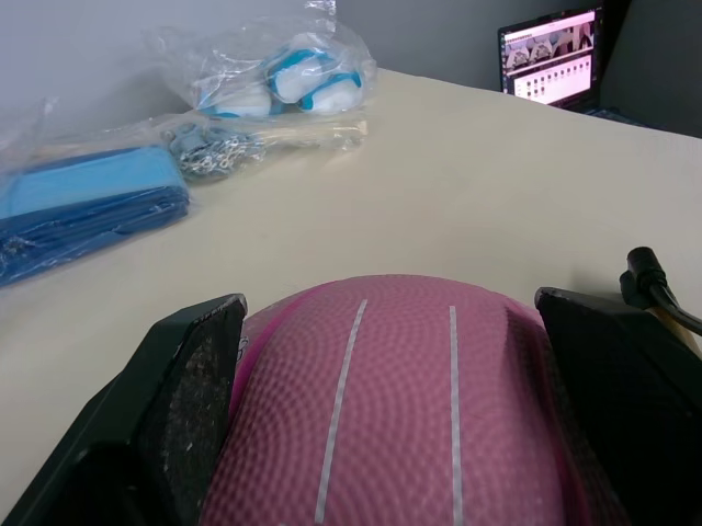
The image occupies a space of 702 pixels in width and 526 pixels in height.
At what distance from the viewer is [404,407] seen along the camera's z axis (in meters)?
0.070

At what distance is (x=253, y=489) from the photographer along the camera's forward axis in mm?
67

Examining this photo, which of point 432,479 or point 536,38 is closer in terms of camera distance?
point 432,479

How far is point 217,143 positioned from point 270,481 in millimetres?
425

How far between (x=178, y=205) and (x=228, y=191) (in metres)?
0.050

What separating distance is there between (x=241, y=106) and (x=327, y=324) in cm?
47.6

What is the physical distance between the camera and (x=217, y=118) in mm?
490

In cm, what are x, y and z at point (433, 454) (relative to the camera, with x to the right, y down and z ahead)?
(1.3, 2.9, 6.5)

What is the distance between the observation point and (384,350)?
0.264 feet

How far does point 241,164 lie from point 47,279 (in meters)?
0.203

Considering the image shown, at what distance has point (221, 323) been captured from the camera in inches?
3.24

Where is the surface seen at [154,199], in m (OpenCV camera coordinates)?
(-0.172, -0.052, 0.374)

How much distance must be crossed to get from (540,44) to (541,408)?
1047mm

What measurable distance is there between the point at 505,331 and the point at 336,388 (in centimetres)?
4.2

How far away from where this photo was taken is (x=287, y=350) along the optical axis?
8.9 centimetres

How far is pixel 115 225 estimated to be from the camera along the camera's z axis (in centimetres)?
36.4

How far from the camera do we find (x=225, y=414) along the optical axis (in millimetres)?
81

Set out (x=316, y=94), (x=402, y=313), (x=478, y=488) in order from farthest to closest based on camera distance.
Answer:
(x=316, y=94) > (x=402, y=313) > (x=478, y=488)

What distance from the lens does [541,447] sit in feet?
0.236

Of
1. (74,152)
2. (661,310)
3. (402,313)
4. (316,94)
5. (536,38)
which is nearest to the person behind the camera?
(402,313)

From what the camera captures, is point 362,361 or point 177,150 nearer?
point 362,361

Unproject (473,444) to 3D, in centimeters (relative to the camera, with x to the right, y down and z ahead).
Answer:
(1.9, 2.9, 6.7)
